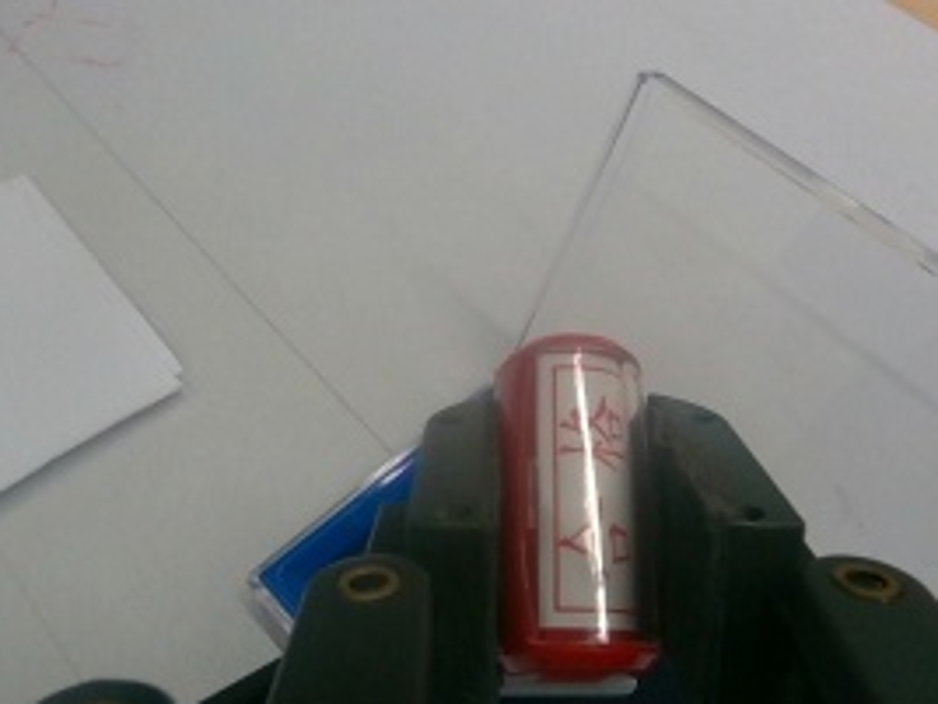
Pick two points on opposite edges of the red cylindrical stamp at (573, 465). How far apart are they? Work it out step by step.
True size ≈ 4.6 cm
Endpoints: (570, 337), (579, 677)
Size in pixels = √((579 - 570)² + (677 - 337)²) = 340 px
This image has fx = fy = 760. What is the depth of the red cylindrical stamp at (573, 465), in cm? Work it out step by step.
Distance = focal length · true size / size in pixels = 760 · 4.6 / 340 = 10.3 cm
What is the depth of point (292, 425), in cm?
21.0
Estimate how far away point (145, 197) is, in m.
0.248
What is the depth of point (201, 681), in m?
0.176
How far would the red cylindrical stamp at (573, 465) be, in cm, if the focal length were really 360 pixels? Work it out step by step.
Distance = focal length · true size / size in pixels = 360 · 4.6 / 340 = 4.9 cm
